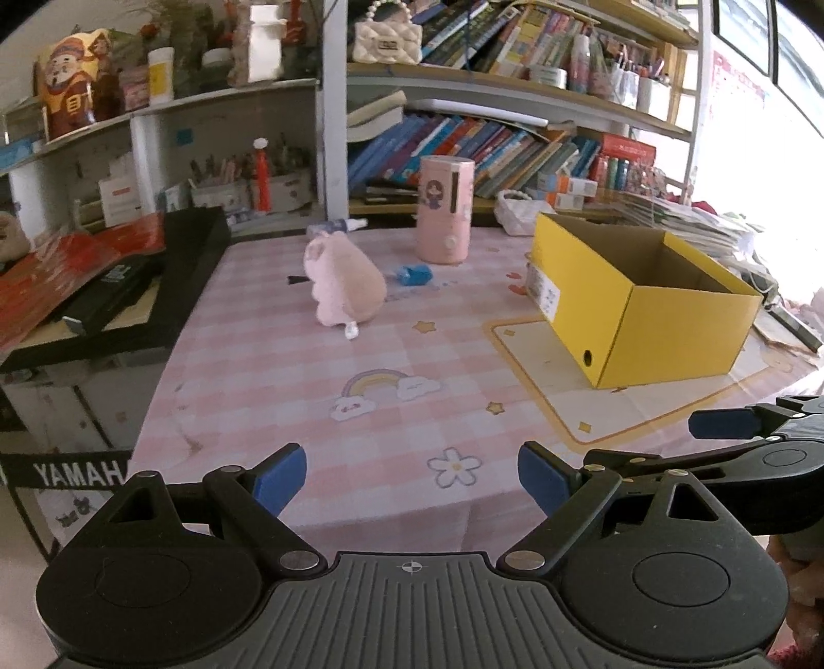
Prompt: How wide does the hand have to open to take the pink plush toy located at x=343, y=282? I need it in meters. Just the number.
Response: 0.074

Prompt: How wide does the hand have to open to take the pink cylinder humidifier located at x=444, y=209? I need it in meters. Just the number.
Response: 0.081

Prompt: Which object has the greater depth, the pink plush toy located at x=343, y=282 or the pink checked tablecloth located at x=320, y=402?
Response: pink plush toy

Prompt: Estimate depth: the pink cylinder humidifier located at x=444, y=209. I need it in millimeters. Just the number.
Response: 528

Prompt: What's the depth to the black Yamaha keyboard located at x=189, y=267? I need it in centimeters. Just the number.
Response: 48.6

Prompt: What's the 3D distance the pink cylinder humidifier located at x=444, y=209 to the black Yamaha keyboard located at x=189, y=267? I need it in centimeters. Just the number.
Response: 38.4

